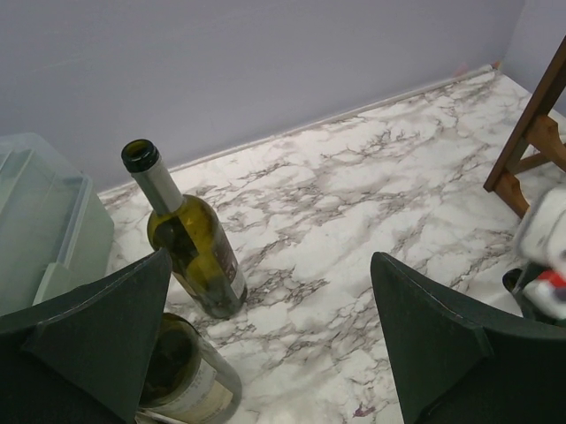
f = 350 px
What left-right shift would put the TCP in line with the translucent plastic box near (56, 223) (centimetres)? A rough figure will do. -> That's 29 cm left.
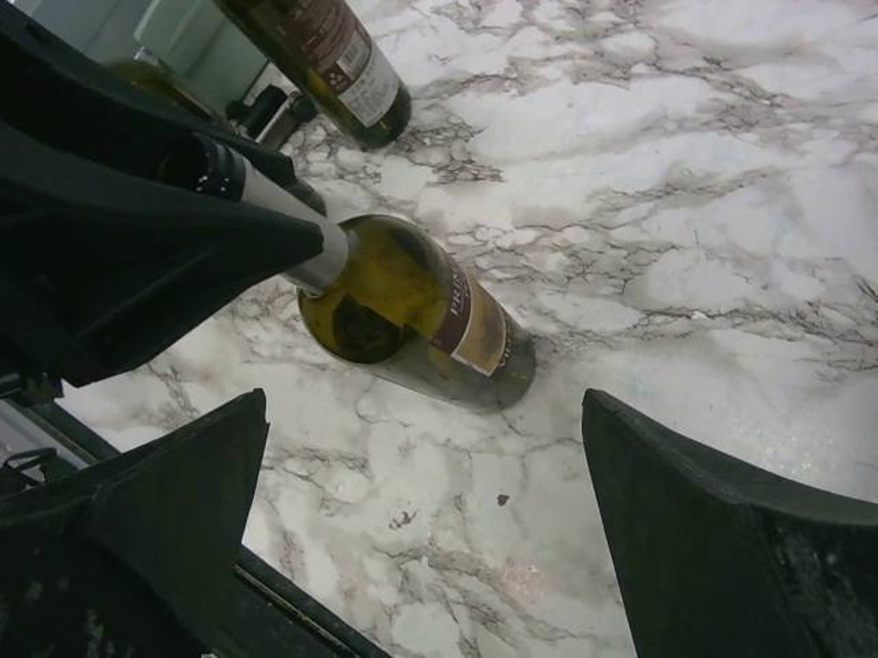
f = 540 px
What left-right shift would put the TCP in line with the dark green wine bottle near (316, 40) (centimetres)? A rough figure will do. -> That's 9 cm left.
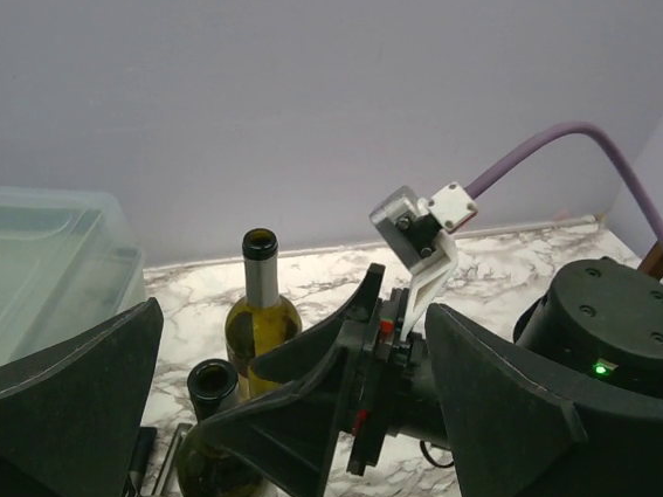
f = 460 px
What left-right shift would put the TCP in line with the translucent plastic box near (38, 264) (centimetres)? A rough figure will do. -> That's 26 cm left.
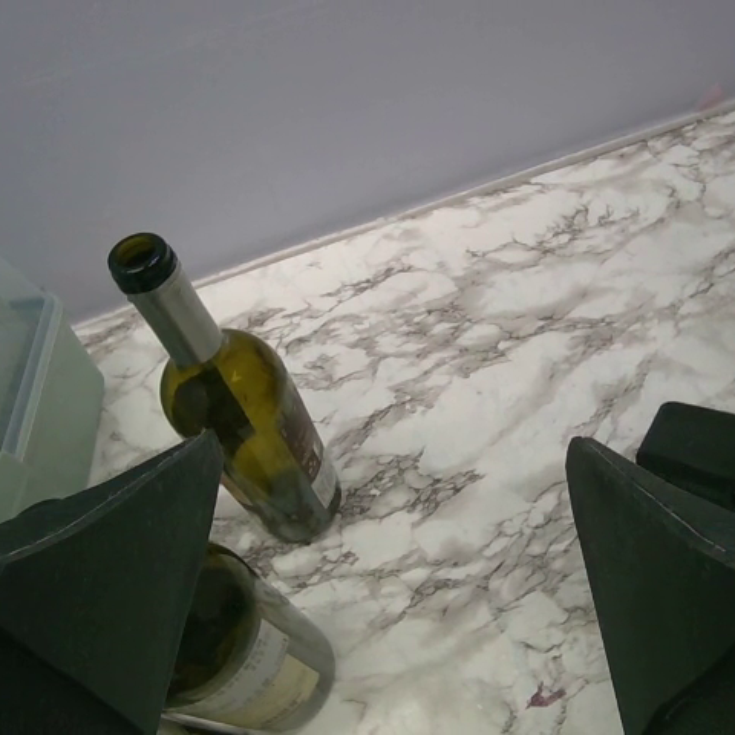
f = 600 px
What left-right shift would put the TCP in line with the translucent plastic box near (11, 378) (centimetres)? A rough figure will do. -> That's 30 cm left.
